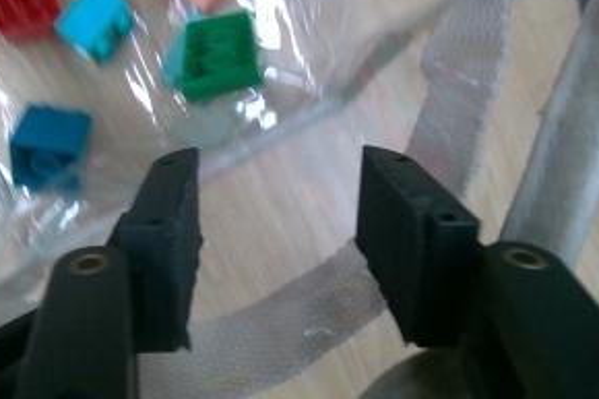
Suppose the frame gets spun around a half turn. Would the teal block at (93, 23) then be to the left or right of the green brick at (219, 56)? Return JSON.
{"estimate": "right"}
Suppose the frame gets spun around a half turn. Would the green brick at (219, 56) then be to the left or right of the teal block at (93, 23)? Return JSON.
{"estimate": "left"}
